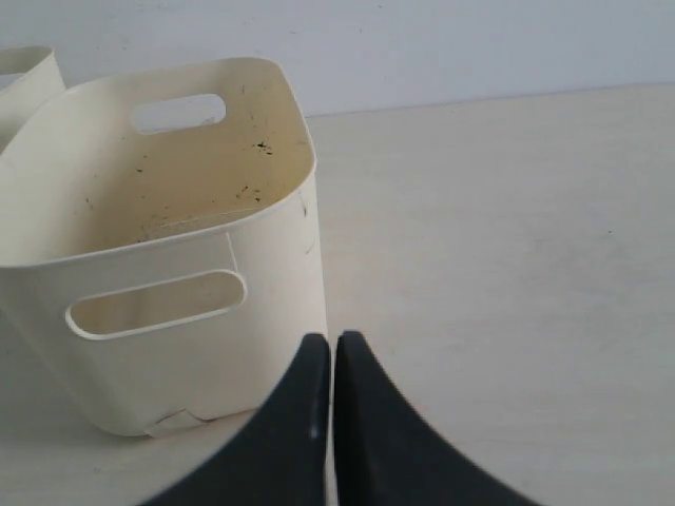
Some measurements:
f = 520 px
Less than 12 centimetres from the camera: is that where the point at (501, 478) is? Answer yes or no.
No.
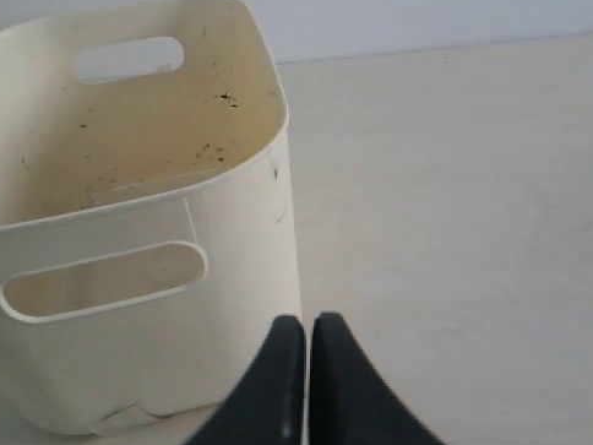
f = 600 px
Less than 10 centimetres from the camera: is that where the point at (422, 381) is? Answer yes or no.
No.
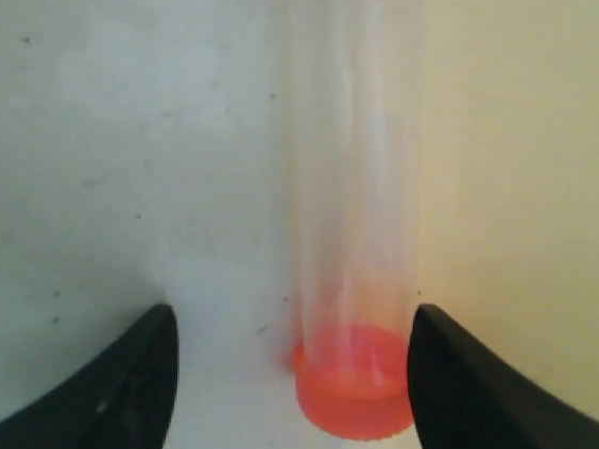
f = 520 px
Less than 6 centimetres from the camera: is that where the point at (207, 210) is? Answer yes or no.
No.
